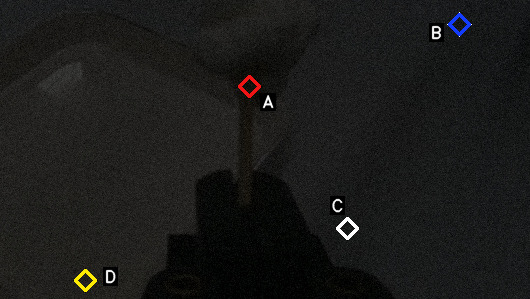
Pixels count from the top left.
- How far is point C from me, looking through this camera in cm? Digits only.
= 20.1
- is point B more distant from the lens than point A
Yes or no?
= Yes
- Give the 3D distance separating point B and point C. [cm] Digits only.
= 17.0
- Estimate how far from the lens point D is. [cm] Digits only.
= 16.9
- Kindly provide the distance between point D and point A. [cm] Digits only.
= 11.5
